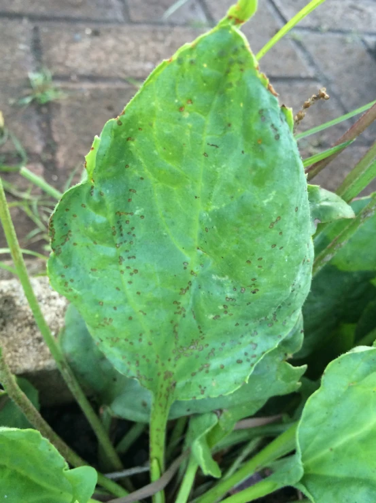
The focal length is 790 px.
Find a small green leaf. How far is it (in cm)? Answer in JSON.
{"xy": [202, 443], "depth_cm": 35.6}
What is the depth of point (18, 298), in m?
0.430
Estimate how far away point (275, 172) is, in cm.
26.6
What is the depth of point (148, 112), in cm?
27.2
